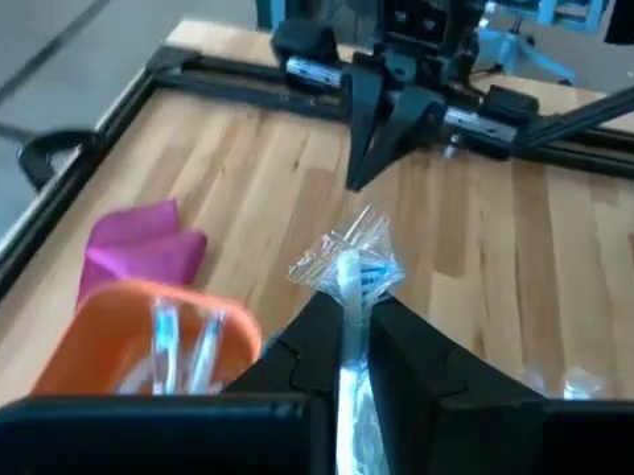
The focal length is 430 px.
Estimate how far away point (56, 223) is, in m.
0.472
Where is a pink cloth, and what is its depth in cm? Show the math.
Pixel: (139, 248)
Edges: (84, 257), (204, 238)
Span in the image = sqrt((204 - 84)**2 + (257 - 238)**2) = 121 px
True span ~ 12.0 cm
Distance = focal length * true span / span in the image = 430 * 12.0 / 121 = 42.6 cm
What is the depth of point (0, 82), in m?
2.083
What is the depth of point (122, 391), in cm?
35.3
